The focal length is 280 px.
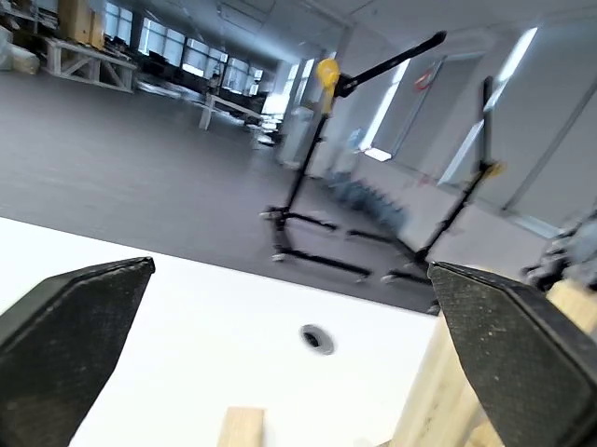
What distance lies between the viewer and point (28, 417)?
0.050 meters

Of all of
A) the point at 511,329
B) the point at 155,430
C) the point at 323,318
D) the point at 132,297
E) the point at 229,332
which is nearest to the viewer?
the point at 511,329

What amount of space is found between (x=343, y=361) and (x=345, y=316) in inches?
4.28

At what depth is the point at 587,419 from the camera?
1.86 inches

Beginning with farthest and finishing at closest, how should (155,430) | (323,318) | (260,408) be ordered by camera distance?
(323,318), (260,408), (155,430)

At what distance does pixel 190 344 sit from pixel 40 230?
27.3 centimetres

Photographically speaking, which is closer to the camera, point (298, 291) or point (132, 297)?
point (132, 297)

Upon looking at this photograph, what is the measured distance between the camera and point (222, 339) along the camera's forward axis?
347 mm

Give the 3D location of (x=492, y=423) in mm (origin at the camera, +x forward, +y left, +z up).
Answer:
(66, -46, -42)

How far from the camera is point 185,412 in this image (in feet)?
0.841

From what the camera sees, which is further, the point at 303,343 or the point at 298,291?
the point at 298,291

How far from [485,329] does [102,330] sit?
0.316 ft

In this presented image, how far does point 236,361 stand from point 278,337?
0.075 metres

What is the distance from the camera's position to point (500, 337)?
6.6cm

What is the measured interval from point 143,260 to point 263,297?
0.365 metres

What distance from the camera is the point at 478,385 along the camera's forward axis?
71 millimetres

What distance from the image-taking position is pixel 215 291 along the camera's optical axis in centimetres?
42.0

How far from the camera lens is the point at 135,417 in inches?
9.30

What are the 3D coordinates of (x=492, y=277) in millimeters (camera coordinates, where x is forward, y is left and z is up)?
(76, -52, -9)

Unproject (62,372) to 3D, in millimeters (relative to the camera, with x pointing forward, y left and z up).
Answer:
(60, 50, -28)

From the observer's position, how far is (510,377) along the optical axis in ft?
0.204

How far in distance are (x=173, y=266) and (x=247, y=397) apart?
230 millimetres

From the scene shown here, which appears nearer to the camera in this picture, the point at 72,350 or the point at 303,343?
the point at 72,350
